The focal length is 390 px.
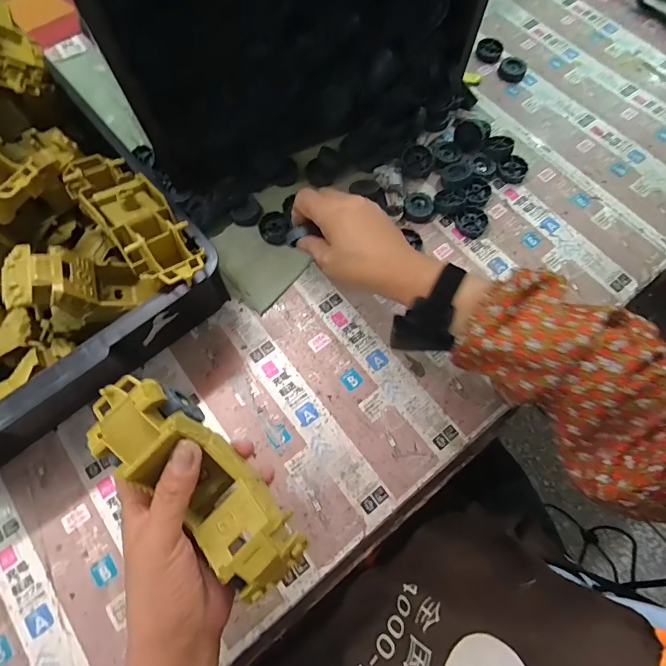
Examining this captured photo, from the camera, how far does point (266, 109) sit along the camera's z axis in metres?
0.474

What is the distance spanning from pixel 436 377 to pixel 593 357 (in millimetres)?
163

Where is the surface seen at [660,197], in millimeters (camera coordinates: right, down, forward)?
(401, -166, 481)

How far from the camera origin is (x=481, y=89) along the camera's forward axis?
1.882 ft

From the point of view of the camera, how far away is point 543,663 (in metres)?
0.214

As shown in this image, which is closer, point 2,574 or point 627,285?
point 2,574

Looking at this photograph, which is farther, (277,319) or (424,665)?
(277,319)

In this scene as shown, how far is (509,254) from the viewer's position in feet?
1.557

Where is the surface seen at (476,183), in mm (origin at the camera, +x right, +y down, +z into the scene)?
(182, -189, 499)

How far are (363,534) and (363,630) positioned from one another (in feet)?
0.238

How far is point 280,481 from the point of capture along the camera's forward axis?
0.384 metres

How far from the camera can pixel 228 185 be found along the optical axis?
479 millimetres

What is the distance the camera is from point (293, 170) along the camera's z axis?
1.660 ft

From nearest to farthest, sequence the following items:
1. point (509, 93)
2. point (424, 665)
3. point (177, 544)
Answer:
point (177, 544), point (424, 665), point (509, 93)

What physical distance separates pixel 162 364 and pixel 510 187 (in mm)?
477

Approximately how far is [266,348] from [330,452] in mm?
130

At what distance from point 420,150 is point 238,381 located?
363mm

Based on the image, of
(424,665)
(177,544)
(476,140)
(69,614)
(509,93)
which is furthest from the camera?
(509,93)

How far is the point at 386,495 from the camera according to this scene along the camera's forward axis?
1.256 feet

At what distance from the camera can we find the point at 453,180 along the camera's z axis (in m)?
0.493

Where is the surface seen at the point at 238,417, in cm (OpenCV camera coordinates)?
(-9.7, 8.7, 40.6)

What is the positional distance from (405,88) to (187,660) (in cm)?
59.2
